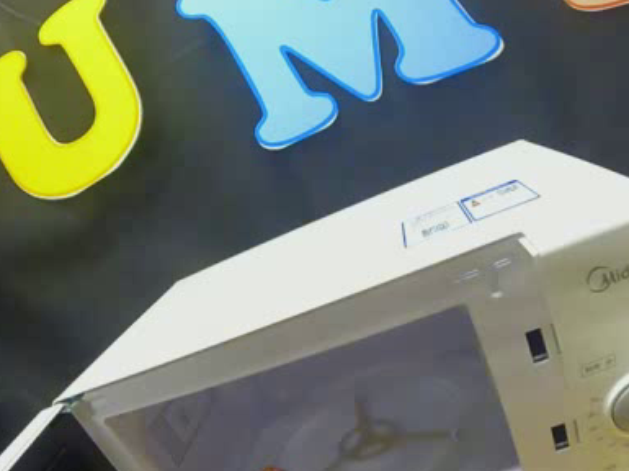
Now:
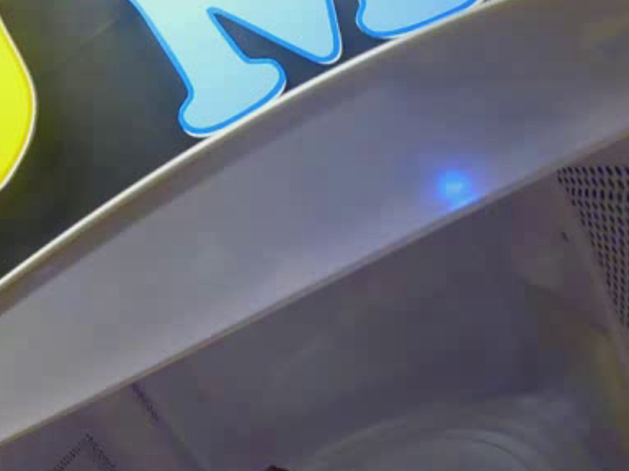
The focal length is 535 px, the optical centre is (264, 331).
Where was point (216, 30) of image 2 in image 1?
[287, 65]
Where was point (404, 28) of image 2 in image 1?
[433, 76]
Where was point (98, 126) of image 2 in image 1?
[190, 129]
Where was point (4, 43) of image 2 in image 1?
[109, 52]
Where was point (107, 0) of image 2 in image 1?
[197, 25]
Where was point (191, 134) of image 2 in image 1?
[265, 147]
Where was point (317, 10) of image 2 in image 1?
[366, 55]
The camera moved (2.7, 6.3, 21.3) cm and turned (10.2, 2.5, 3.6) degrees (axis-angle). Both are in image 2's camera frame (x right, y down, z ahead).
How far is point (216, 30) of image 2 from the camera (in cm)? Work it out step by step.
In image 1: (287, 65)
Lens distortion: too large to triangulate
Depth by eye ≈ 44.3 cm
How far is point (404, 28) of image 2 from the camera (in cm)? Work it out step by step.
In image 1: (433, 76)
Lens distortion: too large to triangulate
Depth by eye ≈ 41.5 cm
